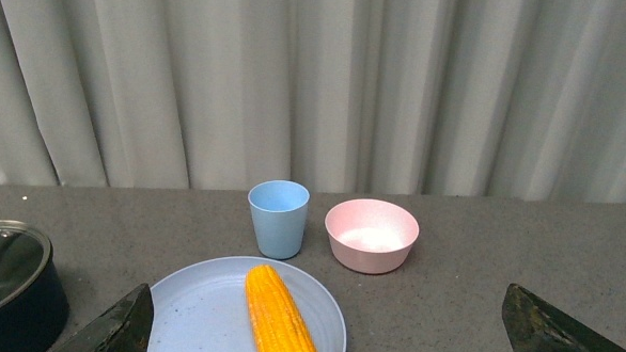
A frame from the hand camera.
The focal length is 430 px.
| planar fingertip move to the corn | left 1.2 cm, down 23.1 cm |
| depth reading for the corn | 39.1 cm |
